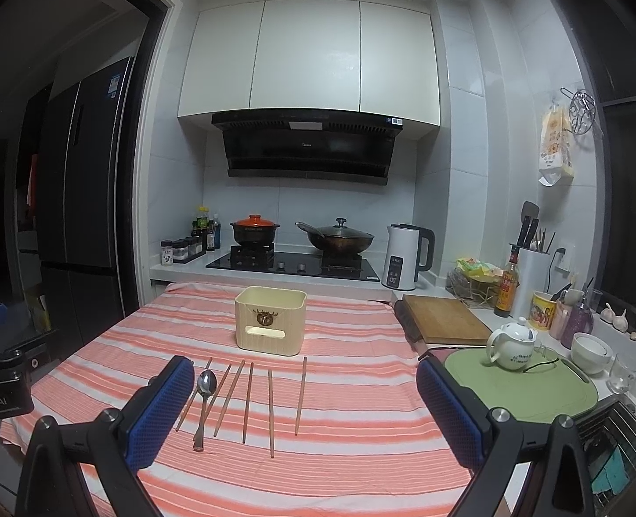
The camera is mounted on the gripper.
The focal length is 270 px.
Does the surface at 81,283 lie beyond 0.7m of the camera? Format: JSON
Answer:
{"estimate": true}
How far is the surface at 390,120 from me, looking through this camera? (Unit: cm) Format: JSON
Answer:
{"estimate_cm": 107.1}
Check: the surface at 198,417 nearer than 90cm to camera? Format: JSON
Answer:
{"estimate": true}
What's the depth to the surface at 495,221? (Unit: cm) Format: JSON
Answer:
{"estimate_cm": 93.0}
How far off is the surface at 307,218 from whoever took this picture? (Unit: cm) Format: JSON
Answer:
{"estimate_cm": 154.9}
